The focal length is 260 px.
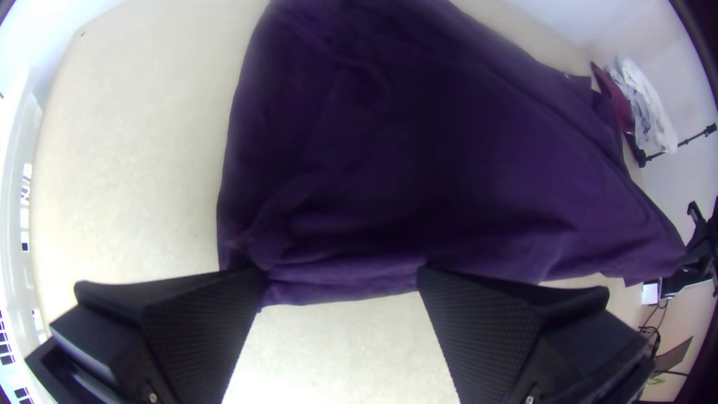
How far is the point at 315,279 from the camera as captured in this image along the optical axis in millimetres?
116

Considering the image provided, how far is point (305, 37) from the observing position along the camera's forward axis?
0.459ft

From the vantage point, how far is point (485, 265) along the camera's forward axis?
140mm

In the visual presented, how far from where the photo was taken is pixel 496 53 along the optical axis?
176 mm

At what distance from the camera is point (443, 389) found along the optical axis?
4.87 inches

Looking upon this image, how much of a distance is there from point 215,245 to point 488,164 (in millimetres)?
173

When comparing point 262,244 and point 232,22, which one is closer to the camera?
point 262,244

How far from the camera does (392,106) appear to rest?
0.477 feet

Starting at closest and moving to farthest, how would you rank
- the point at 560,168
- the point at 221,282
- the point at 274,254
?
the point at 221,282 → the point at 274,254 → the point at 560,168

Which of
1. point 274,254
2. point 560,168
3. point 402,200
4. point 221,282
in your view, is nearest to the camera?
point 221,282

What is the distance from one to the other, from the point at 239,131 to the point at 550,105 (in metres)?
0.268

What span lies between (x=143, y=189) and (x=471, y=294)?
0.159 meters

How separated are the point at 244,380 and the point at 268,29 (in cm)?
20.8

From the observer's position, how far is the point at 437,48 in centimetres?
16.2

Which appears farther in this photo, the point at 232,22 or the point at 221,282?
the point at 232,22

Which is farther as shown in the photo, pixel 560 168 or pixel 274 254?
pixel 560 168

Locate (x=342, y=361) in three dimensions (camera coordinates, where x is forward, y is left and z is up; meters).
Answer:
(0.117, -0.001, -0.080)

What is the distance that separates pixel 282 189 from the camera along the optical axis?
12.2 cm

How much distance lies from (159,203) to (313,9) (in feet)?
0.534

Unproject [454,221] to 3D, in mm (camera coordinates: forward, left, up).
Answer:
(141, -67, -9)

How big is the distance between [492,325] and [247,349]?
109 millimetres

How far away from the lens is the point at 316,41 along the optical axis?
14.1cm

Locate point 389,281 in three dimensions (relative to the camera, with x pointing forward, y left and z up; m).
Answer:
(0.124, -0.024, -0.037)
